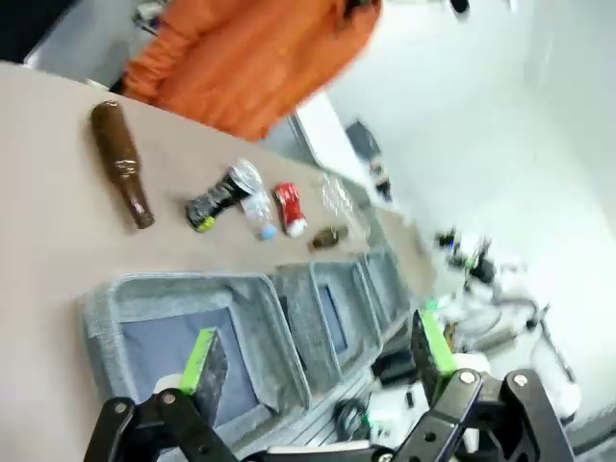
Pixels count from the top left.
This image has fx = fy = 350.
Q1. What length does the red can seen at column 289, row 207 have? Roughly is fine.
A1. At full length, the red can seen at column 289, row 207 measures close to 13 centimeters.

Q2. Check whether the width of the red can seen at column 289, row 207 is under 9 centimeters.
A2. Yep

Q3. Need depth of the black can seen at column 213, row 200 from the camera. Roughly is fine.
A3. The picture puts the black can seen at column 213, row 200 at a depth of 51 centimeters.

